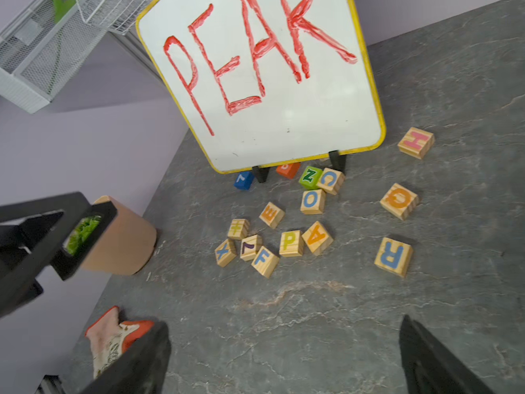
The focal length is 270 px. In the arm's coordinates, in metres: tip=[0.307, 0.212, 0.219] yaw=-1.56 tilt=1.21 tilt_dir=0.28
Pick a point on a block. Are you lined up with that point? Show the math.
Block: at (394, 254)
Going straight down, the gripper lands at: (419, 381)
Gap right in the image ≈ 0.007 m (as if seen from straight overhead; perspective puts the point's pixel left of the landing spot)
Gap up in the image ≈ 0.102 m
Image right, in the arm's axes = (cos(yaw), sin(yaw)) = (cos(-1.56), sin(-1.56)) = (0.011, -1.000)
Image up, in the arm's axes = (-sin(yaw), cos(yaw)) = (1.000, 0.011)
Move = gap right × image right + gap up × image up = 0.007 × (0.011, -1.000) + 0.102 × (1.000, 0.011) = (0.102, -0.006) m
Target = tip + move = (0.307, 0.212) + (0.102, -0.006) = (0.409, 0.206) m
Length of the move = √(0.102² + (-0.006)²) = 0.102 m
Lined up (within 0.02 m)? 0.102 ≥ 0.02, so no
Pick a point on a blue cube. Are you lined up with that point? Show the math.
Blue cube: at (243, 181)
Going straight down, the gripper lands at: (419, 381)
Gap right in the image ≈ -0.212 m
Gap up in the image ≈ 0.281 m
Image right, in the arm's axes = (cos(yaw), sin(yaw)) = (cos(-1.56), sin(-1.56)) = (0.011, -1.000)
Image up, in the arm's axes = (-sin(yaw), cos(yaw)) = (1.000, 0.011)
Move = gap right × image right + gap up × image up = -0.212 × (0.011, -1.000) + 0.281 × (1.000, 0.011) = (0.279, 0.215) m
Target = tip + move = (0.307, 0.212) + (0.279, 0.215) = (0.586, 0.427) m
Length of the move = √(0.279² + 0.215²) = 0.352 m
Lined up (within 0.02 m)? 0.352 ≥ 0.02, so no
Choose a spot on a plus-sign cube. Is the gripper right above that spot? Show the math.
Plus-sign cube: at (415, 145)
Going straight down, the gripper lands at: (419, 381)
Gap right in the image ≈ 0.061 m
Gap up in the image ≈ 0.220 m
Image right, in the arm's axes = (cos(yaw), sin(yaw)) = (cos(-1.56), sin(-1.56)) = (0.011, -1.000)
Image up, in the arm's axes = (-sin(yaw), cos(yaw)) = (1.000, 0.011)
Move = gap right × image right + gap up × image up = 0.061 × (0.011, -1.000) + 0.220 × (1.000, 0.011) = (0.221, -0.059) m
Target = tip + move = (0.307, 0.212) + (0.221, -0.059) = (0.528, 0.153) m
Length of the move = √(0.221² + (-0.059)²) = 0.229 m
Lined up (within 0.02 m)? 0.229 ≥ 0.02, so no
